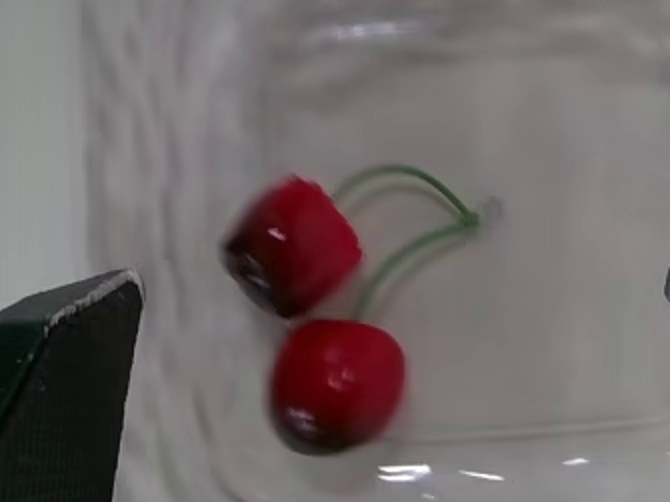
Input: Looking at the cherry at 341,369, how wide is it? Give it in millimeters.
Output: 28 millimeters
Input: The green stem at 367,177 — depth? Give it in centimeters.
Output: 18.5 centimeters
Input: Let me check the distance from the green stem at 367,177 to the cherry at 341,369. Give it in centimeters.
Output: 4.8 centimeters
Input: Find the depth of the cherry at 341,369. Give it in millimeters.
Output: 159 millimeters
